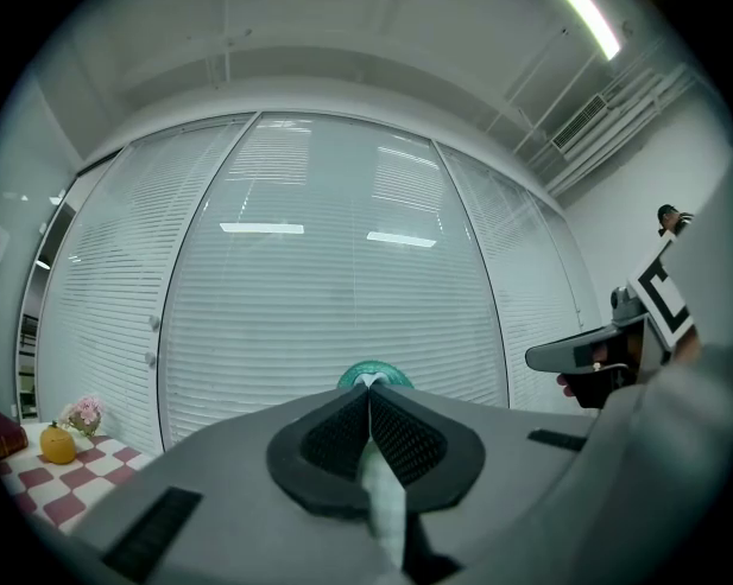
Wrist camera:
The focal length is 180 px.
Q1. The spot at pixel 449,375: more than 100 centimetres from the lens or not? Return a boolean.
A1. false

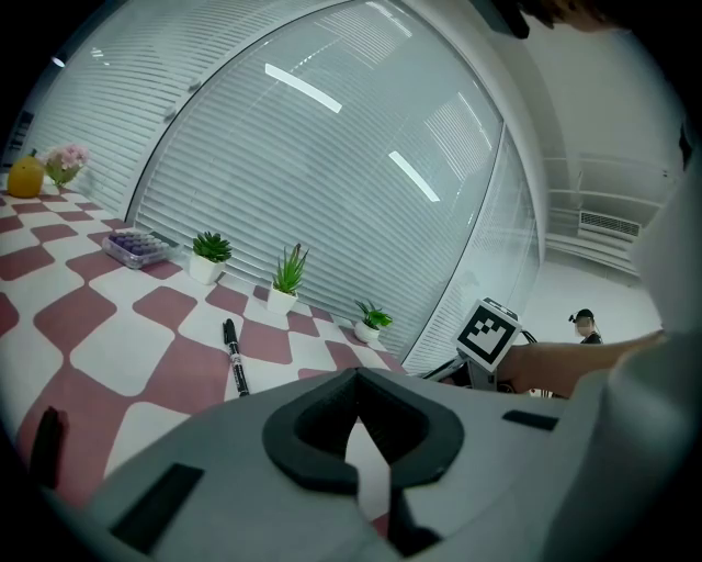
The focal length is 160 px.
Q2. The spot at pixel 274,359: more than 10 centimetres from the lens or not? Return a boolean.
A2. true

